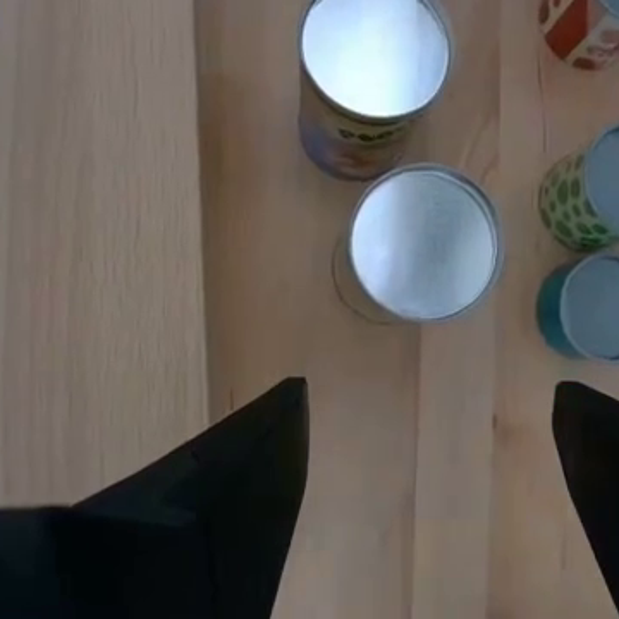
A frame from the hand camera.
Spin the picture a full turn in its own plane. Which side of the small grey-topped metal can near (416, 260) is the green-dotted can near (616, 188) on then, right or left?
1: right
2: left
Answer:
1
A tool is carried from the green-dotted can near (616, 188) straight over to the small grey-topped metal can near (416, 260). Does it head right or left in the picture?
1: left
2: right
Answer:
1
